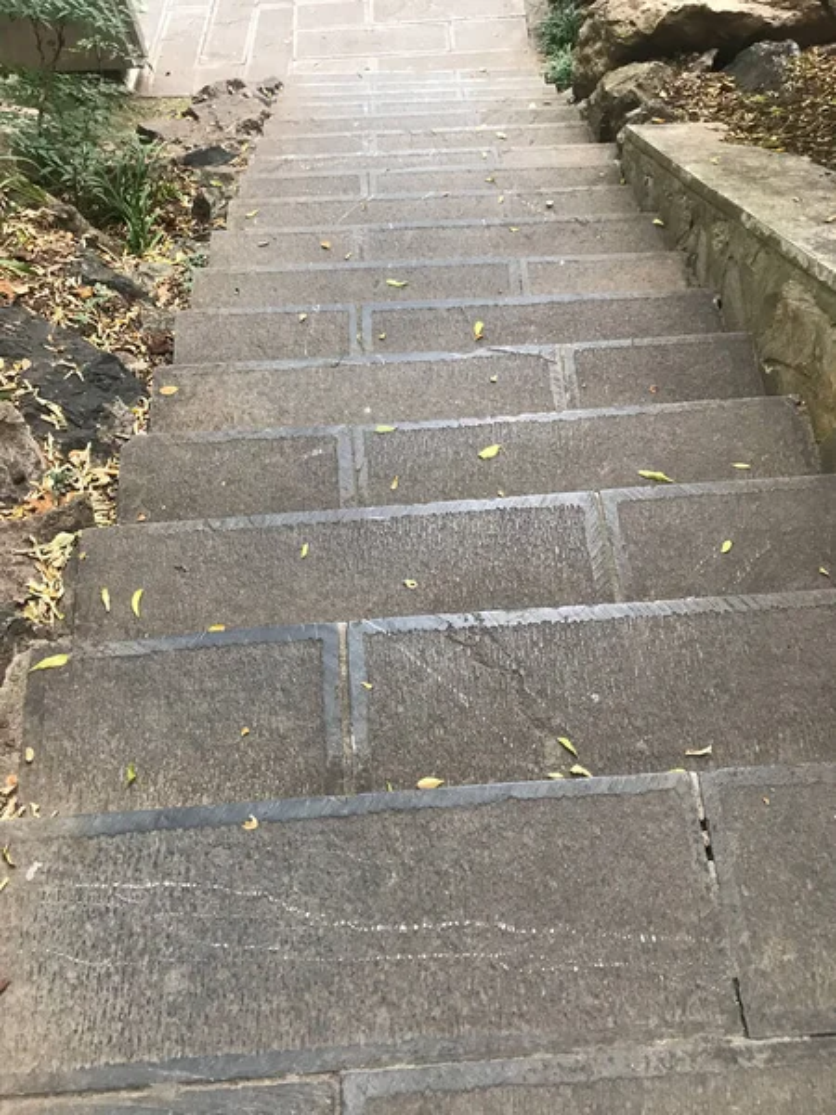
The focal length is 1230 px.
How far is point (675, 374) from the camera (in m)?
3.055
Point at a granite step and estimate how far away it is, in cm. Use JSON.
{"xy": [456, 459], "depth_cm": 274.6}
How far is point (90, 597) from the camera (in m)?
2.422
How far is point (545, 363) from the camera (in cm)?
308.5
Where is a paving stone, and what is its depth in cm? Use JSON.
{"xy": [339, 564], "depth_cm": 245.7}
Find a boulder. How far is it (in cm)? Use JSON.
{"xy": [625, 95], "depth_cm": 494.1}
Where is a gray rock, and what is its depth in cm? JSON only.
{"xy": [762, 65], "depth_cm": 466.4}
